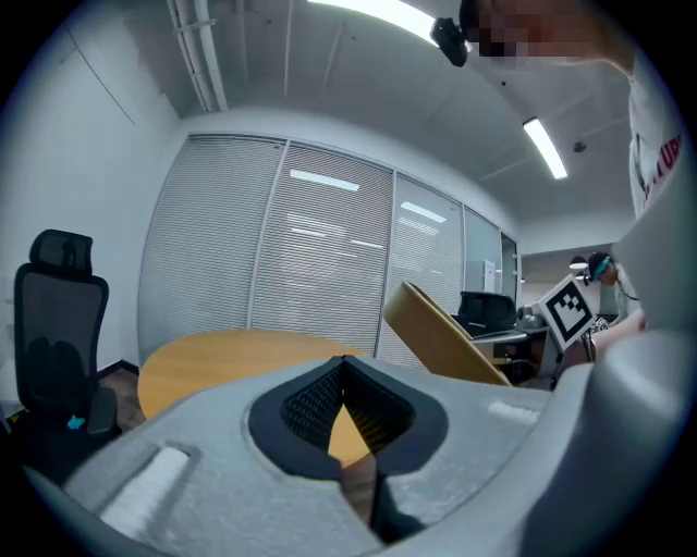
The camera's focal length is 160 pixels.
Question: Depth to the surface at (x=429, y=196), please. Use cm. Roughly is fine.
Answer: The surface at (x=429, y=196) has a depth from the camera of 167 cm.

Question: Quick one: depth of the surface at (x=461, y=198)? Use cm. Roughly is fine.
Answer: The z-distance from the camera to the surface at (x=461, y=198) is 186 cm.

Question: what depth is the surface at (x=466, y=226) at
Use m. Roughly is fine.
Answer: The distance from the camera to the surface at (x=466, y=226) is 1.84 m.

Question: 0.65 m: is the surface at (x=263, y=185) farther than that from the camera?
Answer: Yes

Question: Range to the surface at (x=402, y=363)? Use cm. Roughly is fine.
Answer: The distance from the camera to the surface at (x=402, y=363) is 148 cm.

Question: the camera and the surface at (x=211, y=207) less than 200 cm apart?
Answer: Yes

